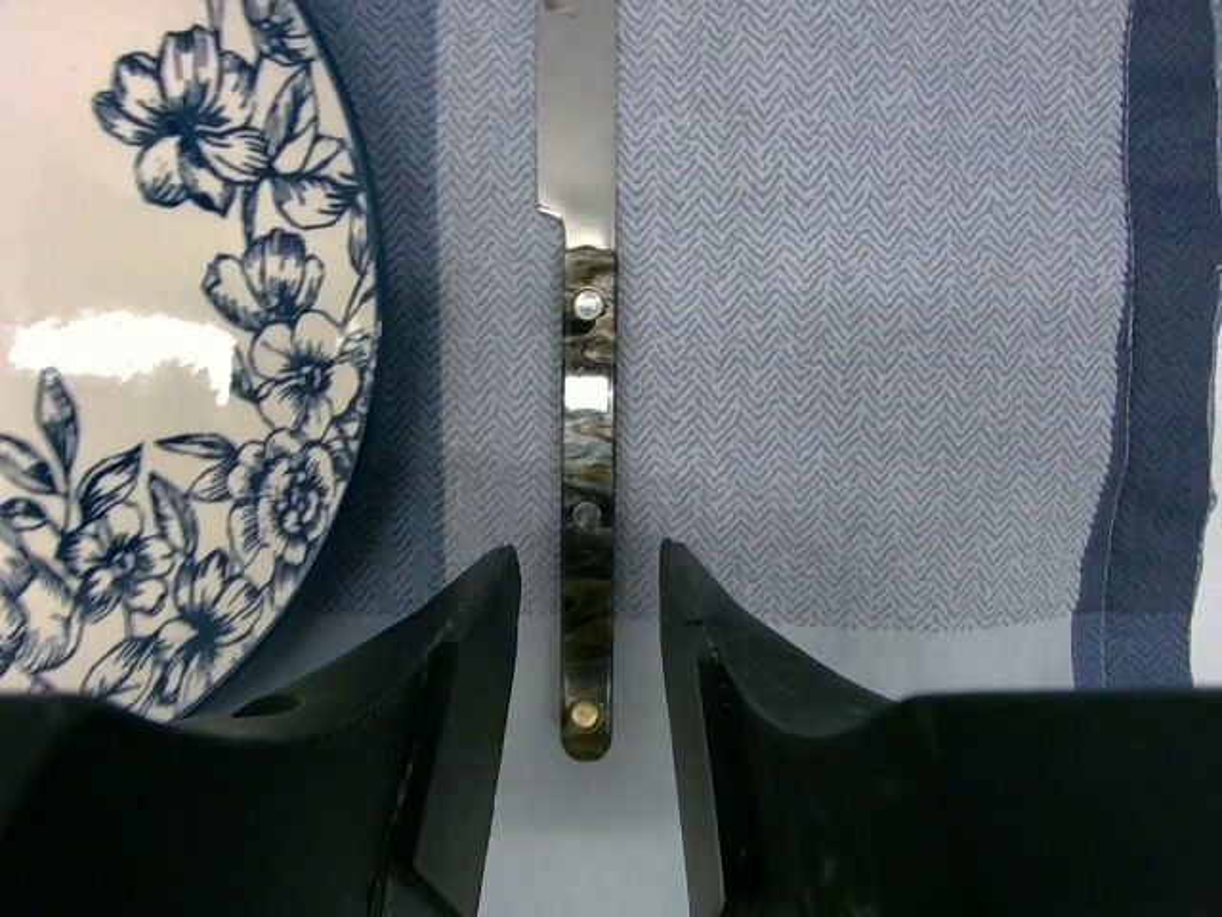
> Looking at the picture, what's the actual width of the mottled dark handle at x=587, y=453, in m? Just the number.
0.011
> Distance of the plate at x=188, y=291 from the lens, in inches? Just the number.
6.3
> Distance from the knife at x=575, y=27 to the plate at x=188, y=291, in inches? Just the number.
3.9
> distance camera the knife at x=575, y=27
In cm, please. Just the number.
16.0
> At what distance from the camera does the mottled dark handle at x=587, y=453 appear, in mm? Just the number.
169
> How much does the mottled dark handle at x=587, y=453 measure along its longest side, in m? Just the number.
0.117
